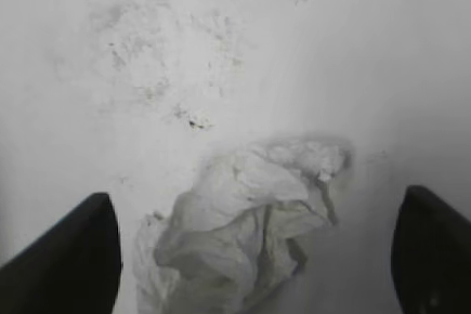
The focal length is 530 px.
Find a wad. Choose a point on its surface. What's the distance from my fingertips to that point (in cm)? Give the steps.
Where the fingertips would meet: at (259, 234), depth ≈ 12.1 cm
Wad: at (235, 235), depth ≈ 16.3 cm
Forward = object depth − fingertip depth = 16.3 − 12.1 = 4.2 cm
Right of the fingertips ≈ -0.8 cm
Down from the fingertips ≈ 0.9 cm
Straight-line distance = √(forward² + right² + down²) = √(4.2² + (-0.8)² + 0.9²) = 4.4 cm
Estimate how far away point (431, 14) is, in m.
0.177
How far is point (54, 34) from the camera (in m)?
0.183
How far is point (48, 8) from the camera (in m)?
0.183
